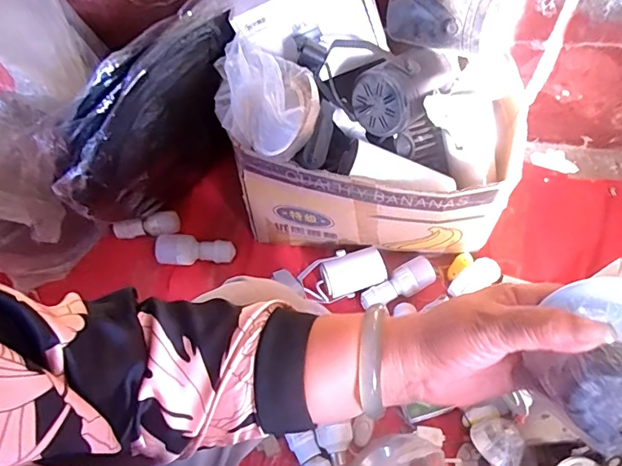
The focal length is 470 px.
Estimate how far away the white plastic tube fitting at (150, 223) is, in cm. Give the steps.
Opposite edges: (113, 233), (181, 221)
Real size ≈ 13.9 cm
Size in pixels = √((181 - 113)² + (233 - 221)²) = 69 px
Depth = focal length × real size / size in pixels = 470 × 13.9 / 69 = 94.7 cm
